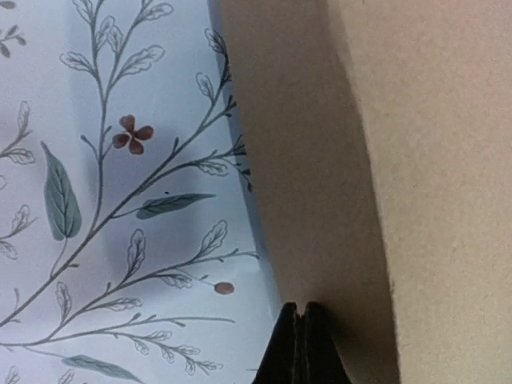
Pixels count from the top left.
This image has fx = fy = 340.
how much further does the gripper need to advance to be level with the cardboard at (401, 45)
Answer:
0.015 meters
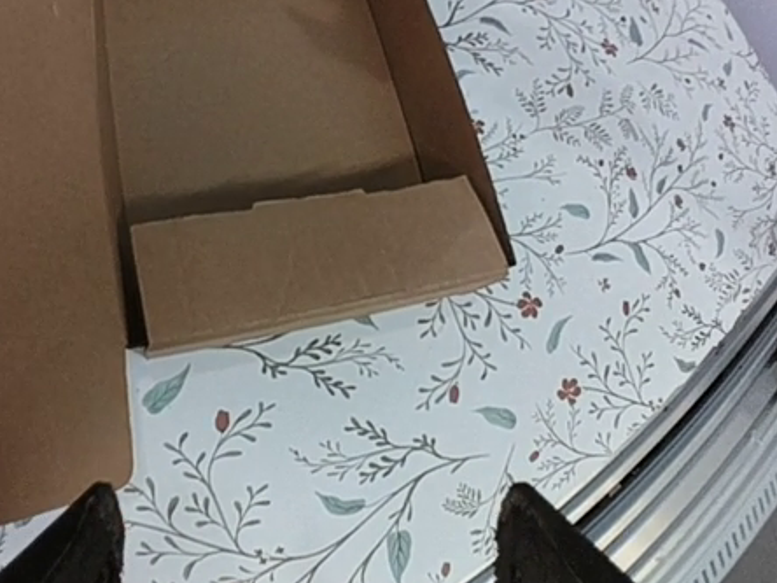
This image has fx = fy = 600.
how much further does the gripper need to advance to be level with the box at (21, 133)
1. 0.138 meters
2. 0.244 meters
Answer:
1. 0.138 meters
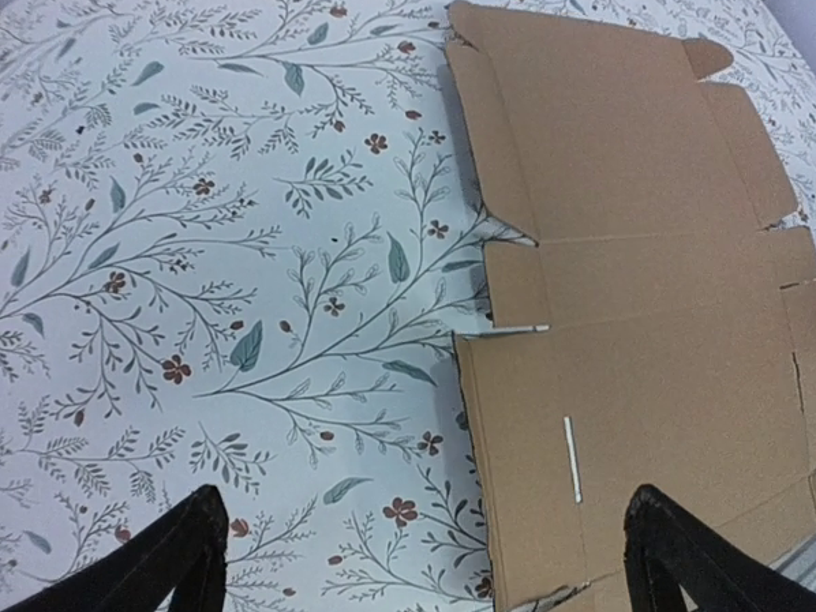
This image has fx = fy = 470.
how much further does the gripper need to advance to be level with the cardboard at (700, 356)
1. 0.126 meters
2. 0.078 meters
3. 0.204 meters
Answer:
3. 0.204 meters
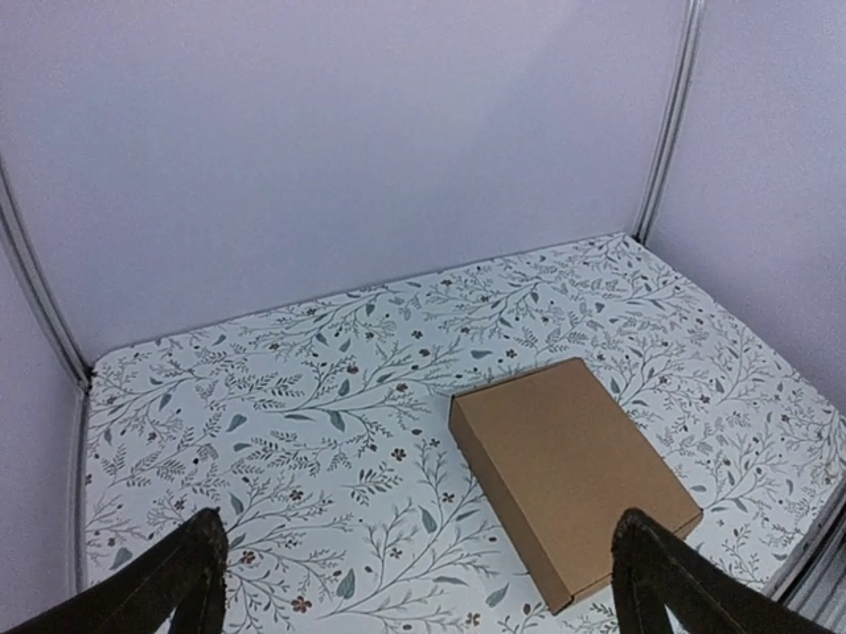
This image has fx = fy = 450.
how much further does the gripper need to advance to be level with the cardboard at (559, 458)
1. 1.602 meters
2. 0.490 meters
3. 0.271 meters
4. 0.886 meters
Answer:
3. 0.271 meters
